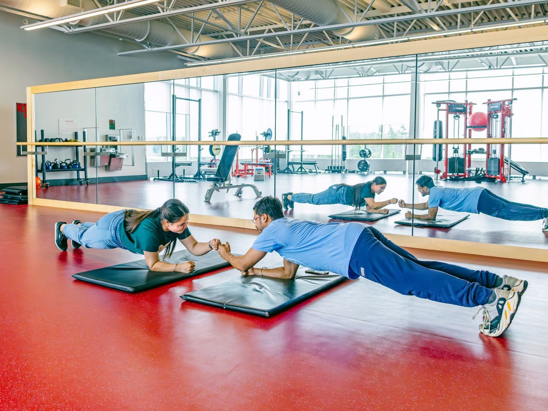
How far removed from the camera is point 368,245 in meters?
2.72

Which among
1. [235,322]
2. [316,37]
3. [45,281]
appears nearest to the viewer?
[235,322]

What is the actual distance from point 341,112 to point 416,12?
219 inches

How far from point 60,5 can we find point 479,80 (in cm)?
802

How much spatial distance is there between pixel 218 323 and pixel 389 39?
10.1m

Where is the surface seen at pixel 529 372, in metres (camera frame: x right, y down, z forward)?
(1.12, 0.74, 2.24)

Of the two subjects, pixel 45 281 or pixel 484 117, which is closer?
pixel 45 281

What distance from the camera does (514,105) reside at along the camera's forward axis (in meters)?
4.74

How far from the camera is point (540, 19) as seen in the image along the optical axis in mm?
9846

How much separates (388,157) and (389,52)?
3.50 feet

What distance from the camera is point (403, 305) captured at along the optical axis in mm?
3209

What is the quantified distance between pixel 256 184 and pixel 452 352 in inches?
163

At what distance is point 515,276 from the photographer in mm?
3956

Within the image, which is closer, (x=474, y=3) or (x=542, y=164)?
(x=542, y=164)

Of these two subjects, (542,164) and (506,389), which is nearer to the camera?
(506,389)

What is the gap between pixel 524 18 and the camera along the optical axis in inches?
464

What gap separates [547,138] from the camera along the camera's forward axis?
4497 millimetres

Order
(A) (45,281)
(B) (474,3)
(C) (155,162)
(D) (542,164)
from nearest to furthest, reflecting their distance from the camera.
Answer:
(A) (45,281)
(D) (542,164)
(C) (155,162)
(B) (474,3)

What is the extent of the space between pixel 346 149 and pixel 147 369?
3759mm

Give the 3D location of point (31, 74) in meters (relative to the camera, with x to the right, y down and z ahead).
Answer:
(-5.76, -3.12, 11.47)

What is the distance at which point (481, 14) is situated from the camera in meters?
11.2

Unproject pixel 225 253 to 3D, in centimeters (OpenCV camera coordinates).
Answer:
(-33, 33, 337)

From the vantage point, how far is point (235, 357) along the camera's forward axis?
2351 millimetres
